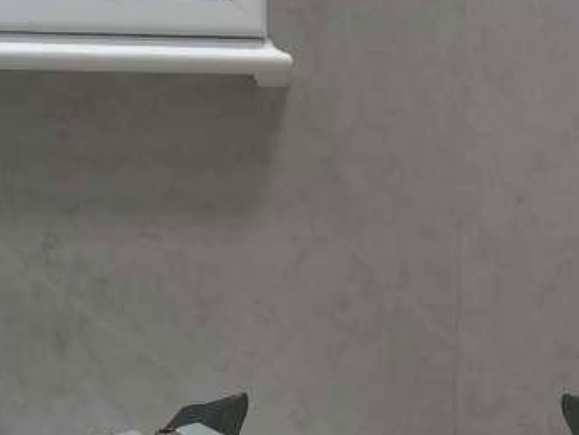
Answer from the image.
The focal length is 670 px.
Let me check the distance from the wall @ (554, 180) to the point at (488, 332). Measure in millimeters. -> 163
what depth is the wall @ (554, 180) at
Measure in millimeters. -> 622
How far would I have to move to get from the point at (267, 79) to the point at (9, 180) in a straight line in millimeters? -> 250
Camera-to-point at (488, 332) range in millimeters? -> 636
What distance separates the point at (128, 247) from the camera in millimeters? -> 629
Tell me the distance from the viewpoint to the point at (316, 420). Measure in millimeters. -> 645
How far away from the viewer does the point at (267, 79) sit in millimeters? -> 580
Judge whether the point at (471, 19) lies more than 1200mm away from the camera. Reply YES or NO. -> NO
